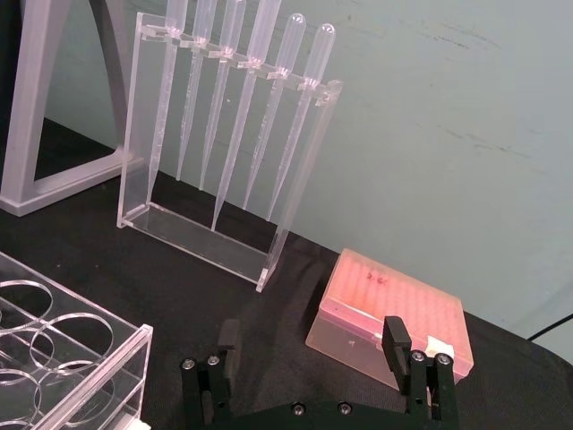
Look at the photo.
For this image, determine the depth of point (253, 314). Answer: About 314 mm
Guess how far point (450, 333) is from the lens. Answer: About 272 mm
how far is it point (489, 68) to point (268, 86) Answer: About 382 mm
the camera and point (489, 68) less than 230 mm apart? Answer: No
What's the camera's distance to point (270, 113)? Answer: About 279 mm
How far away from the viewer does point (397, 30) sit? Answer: About 577 mm
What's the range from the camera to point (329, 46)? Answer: About 241 mm
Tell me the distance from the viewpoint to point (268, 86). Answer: About 689 mm
